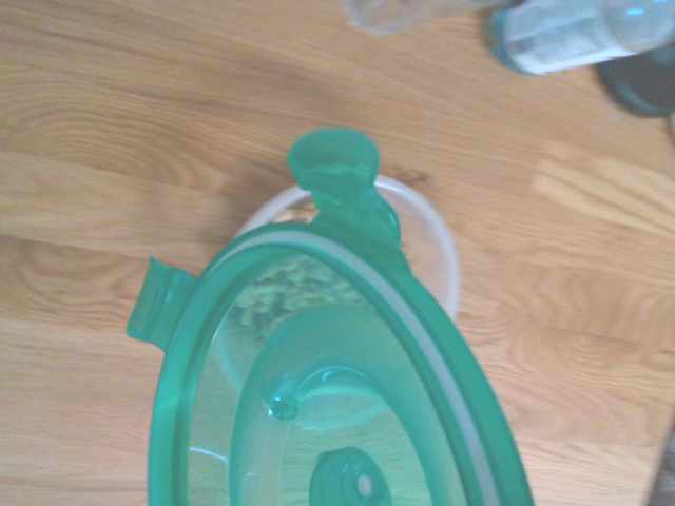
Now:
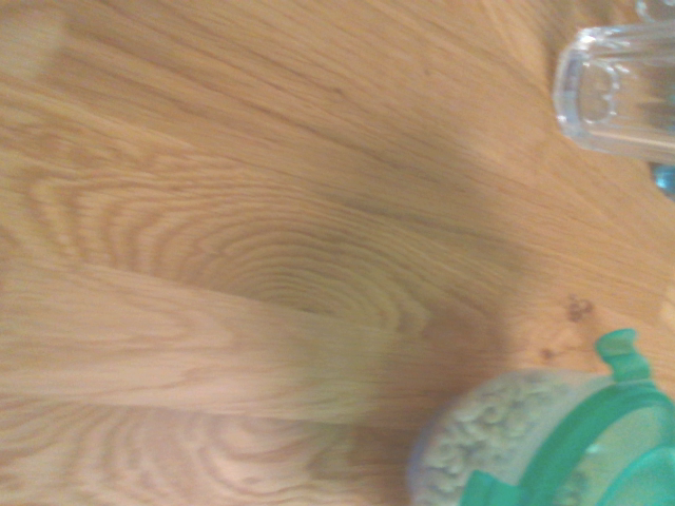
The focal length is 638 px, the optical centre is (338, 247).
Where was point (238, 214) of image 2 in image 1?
out of view
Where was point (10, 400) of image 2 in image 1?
out of view
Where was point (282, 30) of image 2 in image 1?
out of view
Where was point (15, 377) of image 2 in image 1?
out of view
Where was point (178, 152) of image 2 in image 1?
out of view
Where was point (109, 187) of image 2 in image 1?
out of view
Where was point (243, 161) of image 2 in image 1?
out of view
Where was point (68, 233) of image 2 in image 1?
out of view
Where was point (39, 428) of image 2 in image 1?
out of view
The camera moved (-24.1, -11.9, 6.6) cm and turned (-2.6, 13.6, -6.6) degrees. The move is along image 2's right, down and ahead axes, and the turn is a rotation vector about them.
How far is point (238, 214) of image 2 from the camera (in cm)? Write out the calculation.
Match in image 1: out of view, so can't triangulate
Depth ≈ 24.6 cm
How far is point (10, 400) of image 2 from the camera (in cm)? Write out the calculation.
Match in image 1: out of view, so can't triangulate
Depth ≈ 21.2 cm
